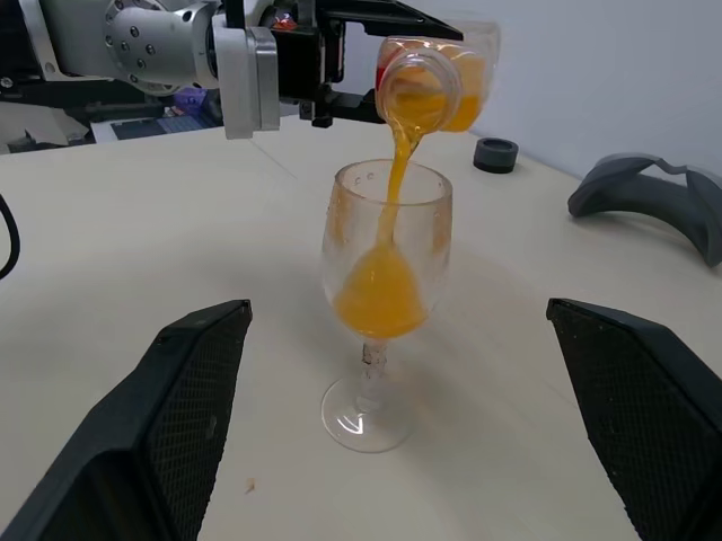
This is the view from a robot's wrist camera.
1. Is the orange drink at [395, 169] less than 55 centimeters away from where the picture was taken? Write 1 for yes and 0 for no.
1
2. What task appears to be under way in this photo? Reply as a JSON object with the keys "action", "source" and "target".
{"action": "pouring an orange liquid", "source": "clear bottle held by a robot gripper", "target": "stemmed glass"}
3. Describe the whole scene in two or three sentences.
A robot arm holds a tilted clear bottle and pours orange liquid into a stemmed glass standing on a pale table. Two dark, textured gripper fingers reach in from the left and right edges in the foreground. Further back on the table are a small black round cap and a curved grey object, with a plain light wall behind.
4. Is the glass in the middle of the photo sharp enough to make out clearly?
Yes, the glass is reasonably sharp and easy to make out.
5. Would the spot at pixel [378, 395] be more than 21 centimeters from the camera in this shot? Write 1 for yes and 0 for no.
1
